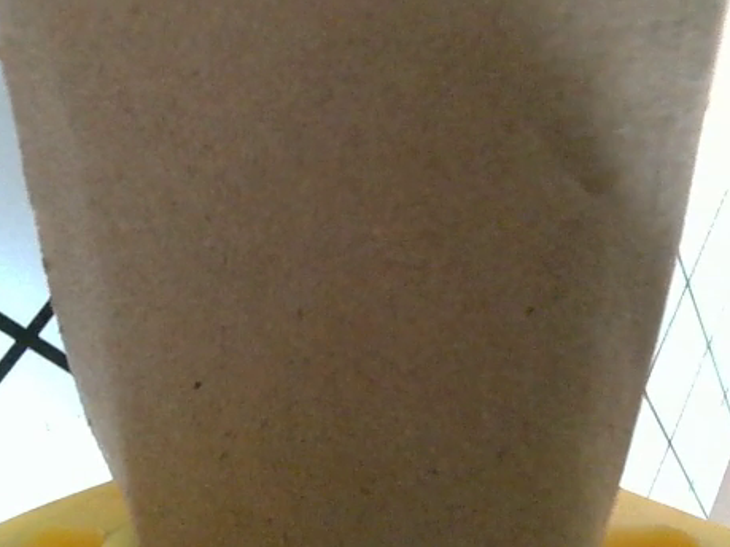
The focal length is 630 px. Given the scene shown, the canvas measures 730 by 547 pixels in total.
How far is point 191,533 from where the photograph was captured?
0.204ft

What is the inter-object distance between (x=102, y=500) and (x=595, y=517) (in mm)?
57

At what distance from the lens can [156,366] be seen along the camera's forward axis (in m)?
0.058

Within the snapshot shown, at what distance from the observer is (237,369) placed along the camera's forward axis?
0.057m

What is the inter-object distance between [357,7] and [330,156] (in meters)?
0.012

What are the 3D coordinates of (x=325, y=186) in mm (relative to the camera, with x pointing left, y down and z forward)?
(3, -7, 52)

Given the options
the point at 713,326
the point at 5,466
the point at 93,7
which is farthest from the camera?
the point at 713,326

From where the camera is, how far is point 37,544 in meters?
0.067

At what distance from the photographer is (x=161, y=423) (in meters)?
0.059

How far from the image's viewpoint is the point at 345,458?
0.193 ft

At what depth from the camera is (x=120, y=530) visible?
70mm

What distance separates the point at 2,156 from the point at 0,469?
84mm

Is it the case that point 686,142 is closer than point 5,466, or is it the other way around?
point 686,142

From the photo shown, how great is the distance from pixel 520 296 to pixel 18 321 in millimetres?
152

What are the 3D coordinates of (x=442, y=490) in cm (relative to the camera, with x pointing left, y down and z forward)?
(-0.7, 2.0, 5.9)

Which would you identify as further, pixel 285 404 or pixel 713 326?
pixel 713 326

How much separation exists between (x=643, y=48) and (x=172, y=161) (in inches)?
1.48

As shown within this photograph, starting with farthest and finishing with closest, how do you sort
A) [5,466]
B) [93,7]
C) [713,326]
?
[713,326] > [5,466] > [93,7]

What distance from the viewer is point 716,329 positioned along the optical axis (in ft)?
1.949

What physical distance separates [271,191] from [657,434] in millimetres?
551

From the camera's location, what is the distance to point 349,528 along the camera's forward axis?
61 millimetres

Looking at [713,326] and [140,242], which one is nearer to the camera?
[140,242]

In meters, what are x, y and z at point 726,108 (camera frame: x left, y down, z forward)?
(-0.295, -0.135, 0.524)
